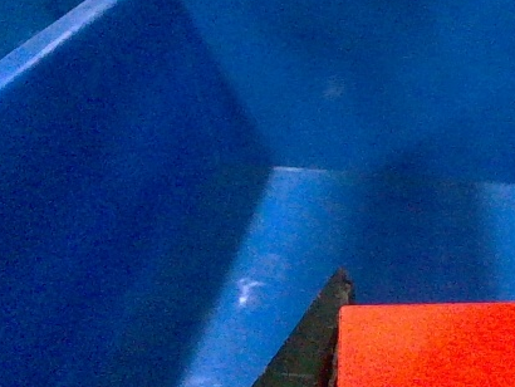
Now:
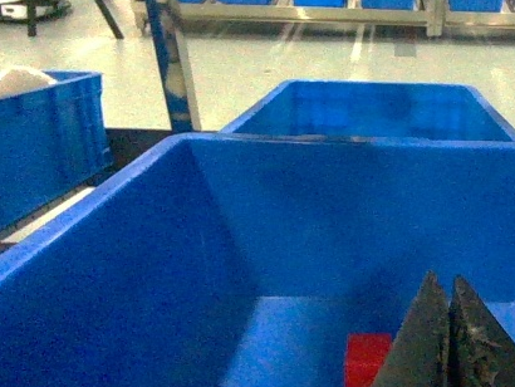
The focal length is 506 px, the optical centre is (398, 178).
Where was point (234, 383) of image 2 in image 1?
[241, 274]
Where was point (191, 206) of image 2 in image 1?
[179, 59]
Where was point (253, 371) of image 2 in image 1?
[263, 258]
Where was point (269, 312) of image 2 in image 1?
[283, 186]
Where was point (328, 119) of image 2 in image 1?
out of view
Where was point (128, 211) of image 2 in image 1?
[79, 72]
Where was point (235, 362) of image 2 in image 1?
[245, 246]
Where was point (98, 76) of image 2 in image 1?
out of view
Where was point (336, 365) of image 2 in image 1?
[360, 255]
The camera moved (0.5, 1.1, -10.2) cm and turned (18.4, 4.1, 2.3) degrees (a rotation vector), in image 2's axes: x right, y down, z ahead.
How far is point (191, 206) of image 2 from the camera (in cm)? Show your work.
Match in image 1: (179, 59)
Lens distortion: small
With the camera's turn undone = (179, 59) rotated by (-18.4, -4.1, -2.3) degrees = (138, 232)
Shift in x = 138 - 191 = -53 px
Pixels from centre = 138 - 398 = -260 px
Depth = (focal length * move right - pixels from centre * move ahead) / shift = (506 * 0.5 - (-260) * (-10.2)) / (-53) = (253 - 2652) / (-53) = -2399 / (-53) = 45.3 cm
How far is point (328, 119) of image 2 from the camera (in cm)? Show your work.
Match in image 1: out of view, so can't triangulate
Estimated depth ≈ 87.8 cm
